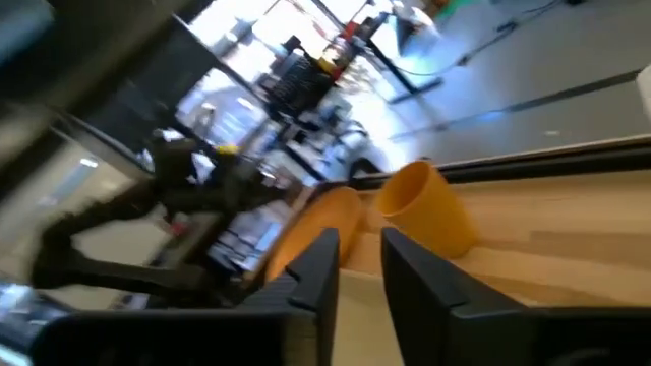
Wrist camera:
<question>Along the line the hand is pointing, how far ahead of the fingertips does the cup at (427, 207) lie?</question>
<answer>Depth-wise, along the approach, the cup at (427, 207) lies in front of the fingers by 20.8cm.</answer>
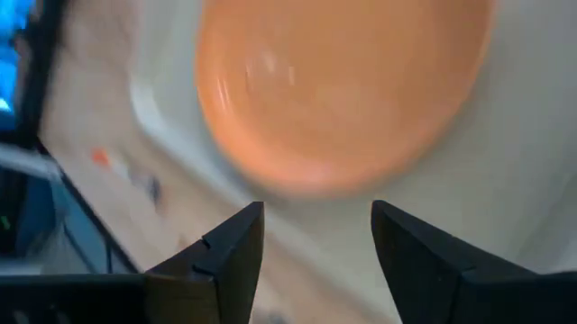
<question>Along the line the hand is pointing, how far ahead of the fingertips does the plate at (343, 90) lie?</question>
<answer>Depth-wise, along the approach, the plate at (343, 90) lies in front of the fingers by 15.5cm.</answer>
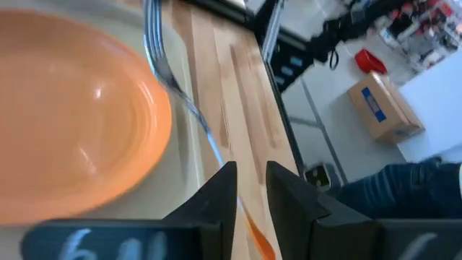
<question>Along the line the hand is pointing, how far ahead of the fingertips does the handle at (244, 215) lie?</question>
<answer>Depth-wise, along the approach, the handle at (244, 215) lies in front of the fingers by 16.1cm.</answer>
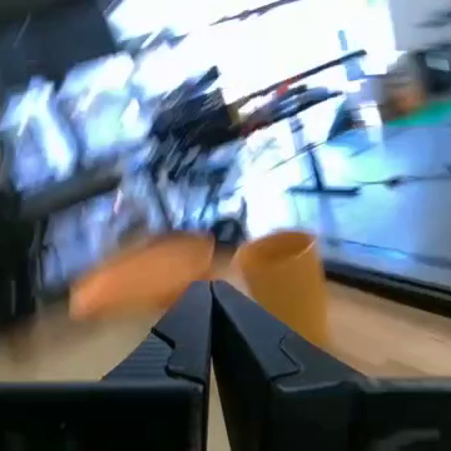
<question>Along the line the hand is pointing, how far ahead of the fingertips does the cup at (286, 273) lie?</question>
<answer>Depth-wise, along the approach, the cup at (286, 273) lies in front of the fingers by 21.9cm.</answer>
